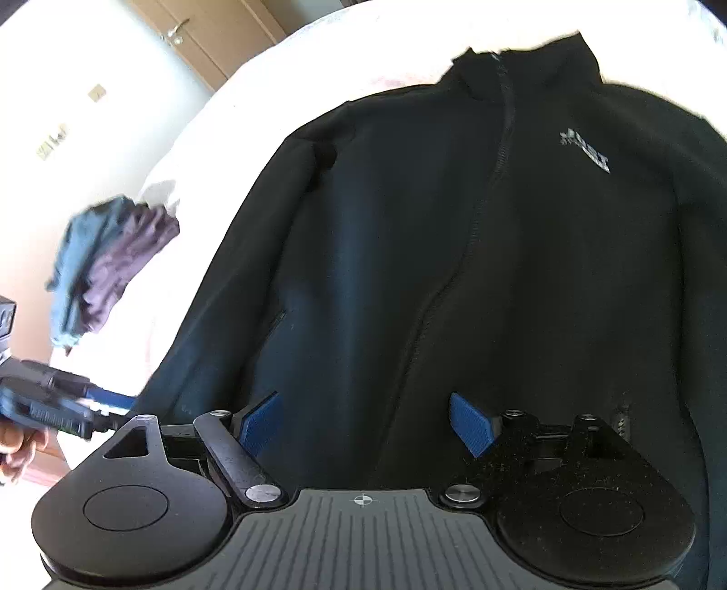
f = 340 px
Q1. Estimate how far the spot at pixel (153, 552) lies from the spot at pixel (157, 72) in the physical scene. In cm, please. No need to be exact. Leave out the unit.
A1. 204

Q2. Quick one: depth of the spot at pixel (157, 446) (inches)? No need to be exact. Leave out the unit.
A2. 3

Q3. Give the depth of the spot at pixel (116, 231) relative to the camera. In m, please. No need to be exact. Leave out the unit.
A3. 0.48

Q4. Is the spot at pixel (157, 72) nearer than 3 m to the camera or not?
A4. Yes.

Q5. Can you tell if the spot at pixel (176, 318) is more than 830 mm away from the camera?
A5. No.

